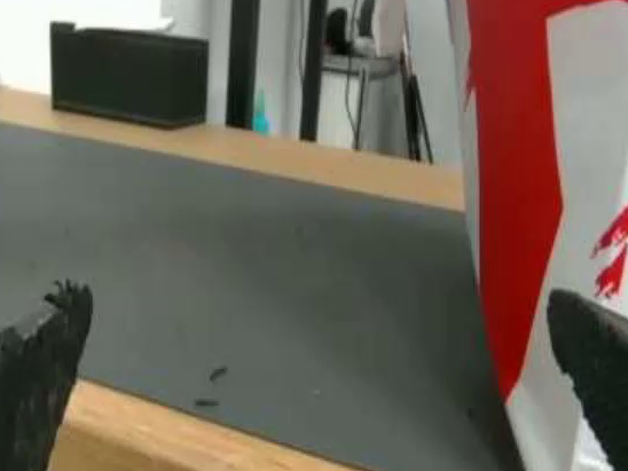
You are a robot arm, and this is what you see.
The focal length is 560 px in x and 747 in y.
viewer distance to pixel column 97, row 424	21 cm
estimated 3D distance, pixel column 510, row 39 to pixel column 28, row 383	18 cm
pixel column 322, row 207 camera distance	53 cm
pixel column 216, row 182/pixel column 428, row 127 farther from lens	pixel column 428, row 127
farther from viewpoint pixel column 510, row 39 vs pixel column 250, row 180	pixel column 250, row 180
pixel column 28, row 383 observed depth	10 cm
real distance pixel column 428, row 127 to pixel column 250, row 180	252 cm
